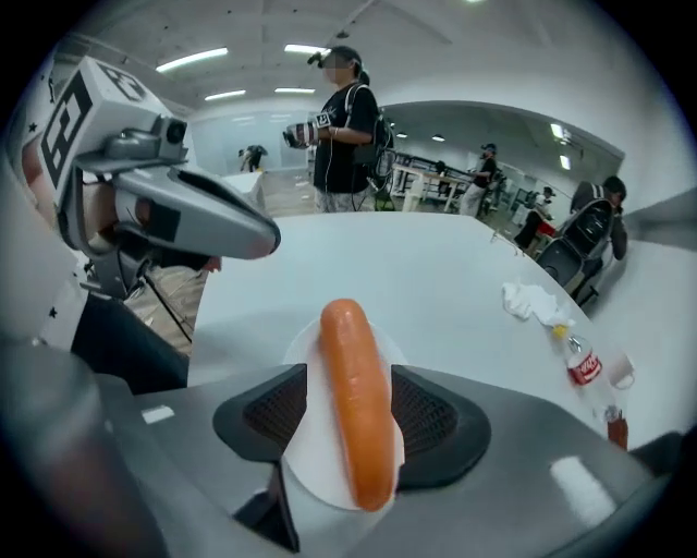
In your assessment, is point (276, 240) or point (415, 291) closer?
point (276, 240)

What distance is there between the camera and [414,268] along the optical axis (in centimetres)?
29.6

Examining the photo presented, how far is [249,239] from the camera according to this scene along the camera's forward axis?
3.59 inches

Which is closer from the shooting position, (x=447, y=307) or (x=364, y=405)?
(x=364, y=405)

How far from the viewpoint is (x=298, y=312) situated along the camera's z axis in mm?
208

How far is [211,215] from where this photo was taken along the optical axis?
0.224 feet

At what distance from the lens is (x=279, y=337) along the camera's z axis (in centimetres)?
17.9

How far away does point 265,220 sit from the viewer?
3.97 inches

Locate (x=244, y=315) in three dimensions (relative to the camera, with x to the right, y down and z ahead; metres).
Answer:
(-0.140, 0.048, 0.195)

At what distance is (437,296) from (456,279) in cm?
8.0

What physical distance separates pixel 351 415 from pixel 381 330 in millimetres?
107

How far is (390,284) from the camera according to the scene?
25.9 centimetres

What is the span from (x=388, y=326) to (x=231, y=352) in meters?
0.191

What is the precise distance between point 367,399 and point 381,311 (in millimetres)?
126

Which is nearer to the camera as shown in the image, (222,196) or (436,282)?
(222,196)

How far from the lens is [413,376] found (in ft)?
0.232

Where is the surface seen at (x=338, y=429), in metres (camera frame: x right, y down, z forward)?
(-0.010, 0.131, 0.114)

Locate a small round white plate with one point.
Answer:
[314, 446]
